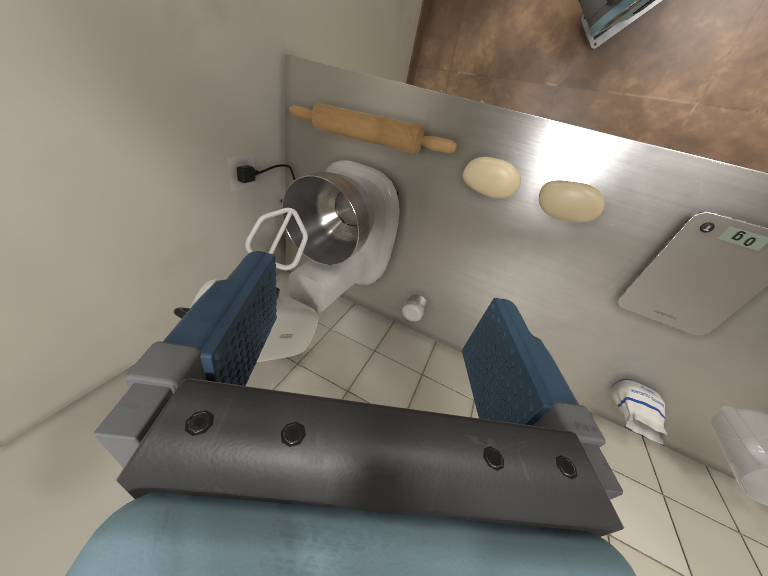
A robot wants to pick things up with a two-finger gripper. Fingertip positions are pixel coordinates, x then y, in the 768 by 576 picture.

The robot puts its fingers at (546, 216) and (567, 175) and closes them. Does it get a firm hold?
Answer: Yes

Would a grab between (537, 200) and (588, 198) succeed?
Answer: No

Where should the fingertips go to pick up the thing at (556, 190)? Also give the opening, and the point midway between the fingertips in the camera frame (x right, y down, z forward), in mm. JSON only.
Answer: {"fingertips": [[561, 222], [577, 176]], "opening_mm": 90, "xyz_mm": [372, -176, 564]}

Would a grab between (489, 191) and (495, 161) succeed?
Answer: No

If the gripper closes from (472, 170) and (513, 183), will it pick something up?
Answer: No

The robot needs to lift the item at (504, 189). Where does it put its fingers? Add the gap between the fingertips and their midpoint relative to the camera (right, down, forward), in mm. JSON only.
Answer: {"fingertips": [[483, 197], [501, 154]], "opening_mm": 90, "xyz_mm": [231, -238, 600]}

